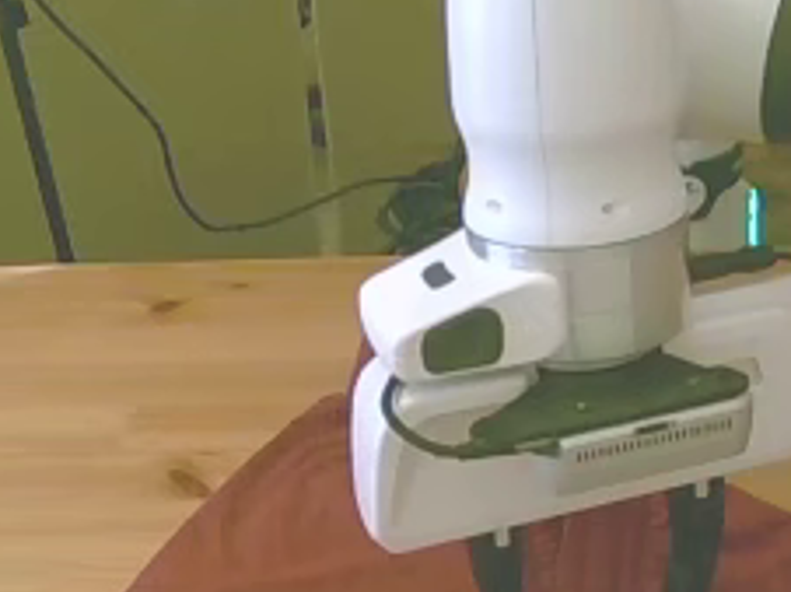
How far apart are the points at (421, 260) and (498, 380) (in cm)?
6.3
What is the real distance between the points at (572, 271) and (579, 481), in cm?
10.4
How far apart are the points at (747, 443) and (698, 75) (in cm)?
15.5
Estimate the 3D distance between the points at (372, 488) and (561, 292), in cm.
10.9
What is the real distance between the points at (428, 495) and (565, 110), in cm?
16.6
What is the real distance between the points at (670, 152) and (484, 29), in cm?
8.6
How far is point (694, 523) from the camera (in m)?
0.596
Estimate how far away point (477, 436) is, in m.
0.544
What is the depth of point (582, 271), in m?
0.500
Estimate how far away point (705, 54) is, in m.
0.535
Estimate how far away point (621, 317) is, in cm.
51.0
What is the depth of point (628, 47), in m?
0.471
